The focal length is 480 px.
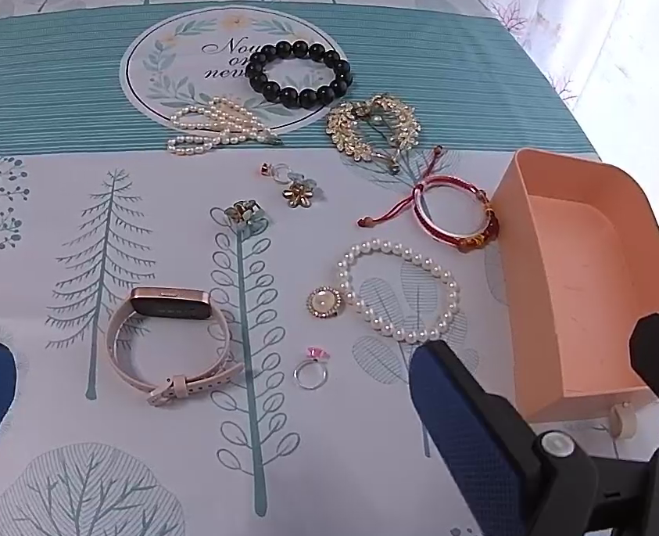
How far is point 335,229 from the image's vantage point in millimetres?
318

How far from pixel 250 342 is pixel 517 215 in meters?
0.191

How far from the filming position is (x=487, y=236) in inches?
12.92

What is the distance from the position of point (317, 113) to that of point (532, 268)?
20.9 centimetres

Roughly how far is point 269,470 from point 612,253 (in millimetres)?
303

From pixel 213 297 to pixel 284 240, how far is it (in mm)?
61

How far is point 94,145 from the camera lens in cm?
32.2

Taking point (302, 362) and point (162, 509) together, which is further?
point (302, 362)

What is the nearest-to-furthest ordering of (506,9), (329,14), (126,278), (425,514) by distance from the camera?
1. (425,514)
2. (126,278)
3. (329,14)
4. (506,9)

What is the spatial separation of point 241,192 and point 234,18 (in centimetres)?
23.9

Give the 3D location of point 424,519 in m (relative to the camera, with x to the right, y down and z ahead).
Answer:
(0.057, 0.134, 0.230)

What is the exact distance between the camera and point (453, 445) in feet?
0.323

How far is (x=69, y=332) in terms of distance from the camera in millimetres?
247

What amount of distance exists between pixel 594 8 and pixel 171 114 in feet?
1.929

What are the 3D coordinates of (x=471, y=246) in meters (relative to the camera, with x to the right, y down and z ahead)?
(0.100, -0.012, 0.327)

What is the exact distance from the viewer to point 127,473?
21.5 centimetres

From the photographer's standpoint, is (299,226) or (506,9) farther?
(506,9)

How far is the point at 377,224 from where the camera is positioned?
0.325m

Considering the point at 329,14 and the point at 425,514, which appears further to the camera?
the point at 329,14

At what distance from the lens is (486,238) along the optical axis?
32.8cm

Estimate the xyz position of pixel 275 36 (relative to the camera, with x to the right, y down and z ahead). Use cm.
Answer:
(-4.6, -22.5, 42.9)

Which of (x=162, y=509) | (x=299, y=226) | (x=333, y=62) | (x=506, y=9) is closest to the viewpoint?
(x=162, y=509)

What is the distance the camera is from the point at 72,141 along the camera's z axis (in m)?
0.320
